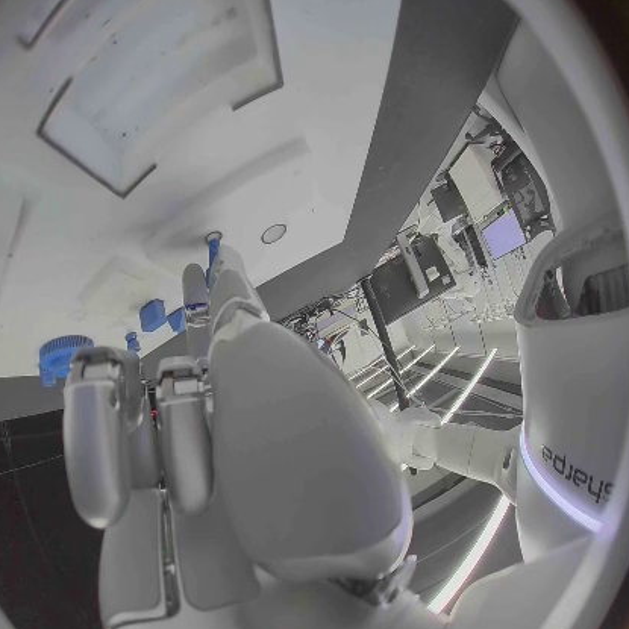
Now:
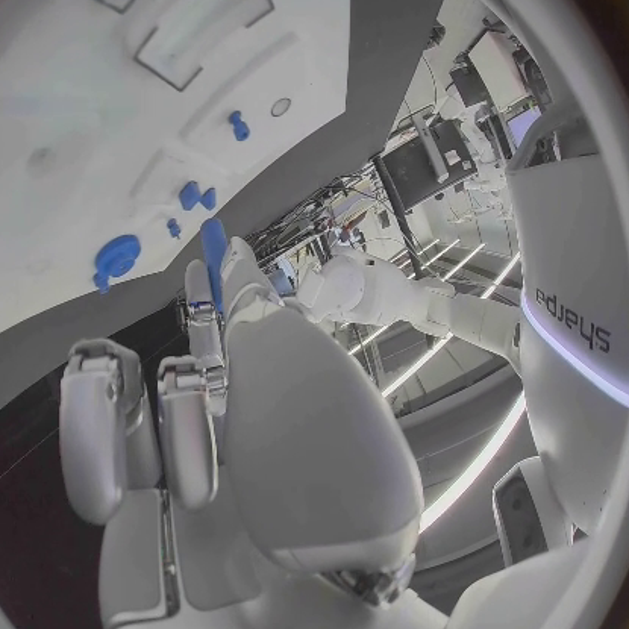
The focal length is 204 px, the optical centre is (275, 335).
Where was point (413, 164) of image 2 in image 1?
[395, 280]
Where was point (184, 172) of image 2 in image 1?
[145, 289]
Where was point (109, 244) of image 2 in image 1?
[57, 341]
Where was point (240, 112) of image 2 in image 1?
[220, 234]
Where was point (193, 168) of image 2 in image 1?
[156, 287]
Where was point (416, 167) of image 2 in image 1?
[397, 283]
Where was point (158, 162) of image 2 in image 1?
[111, 274]
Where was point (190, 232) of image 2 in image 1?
[158, 340]
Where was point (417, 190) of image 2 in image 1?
[398, 305]
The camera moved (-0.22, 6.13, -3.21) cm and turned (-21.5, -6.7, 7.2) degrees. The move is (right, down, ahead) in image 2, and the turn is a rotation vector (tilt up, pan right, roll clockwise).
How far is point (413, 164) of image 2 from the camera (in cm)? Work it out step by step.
Match in image 1: (395, 280)
Lens distortion: too large to triangulate
Depth by eye ≈ 92.2 cm
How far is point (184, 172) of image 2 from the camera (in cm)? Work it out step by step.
Match in image 1: (145, 289)
Lens distortion: too large to triangulate
Depth by eye ≈ 17.0 cm
